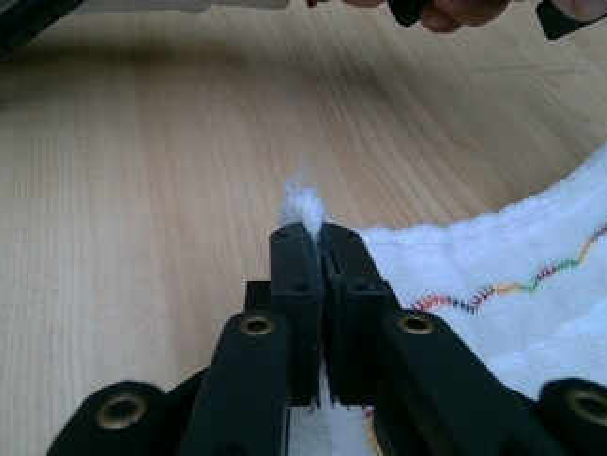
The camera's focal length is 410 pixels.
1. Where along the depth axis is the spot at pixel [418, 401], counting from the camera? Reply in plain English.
The camera is 58 mm from the spot at pixel [418, 401].
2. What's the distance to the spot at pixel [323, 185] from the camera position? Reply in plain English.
I'd estimate 197 mm.
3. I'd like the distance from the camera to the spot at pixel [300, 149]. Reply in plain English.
I'd estimate 207 mm.
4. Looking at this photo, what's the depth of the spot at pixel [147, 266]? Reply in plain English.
Roughly 155 mm.
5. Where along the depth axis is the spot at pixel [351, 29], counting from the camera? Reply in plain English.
Maybe 277 mm.
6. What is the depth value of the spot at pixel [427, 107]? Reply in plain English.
About 247 mm.
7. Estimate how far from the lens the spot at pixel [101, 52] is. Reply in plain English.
It's about 216 mm away.
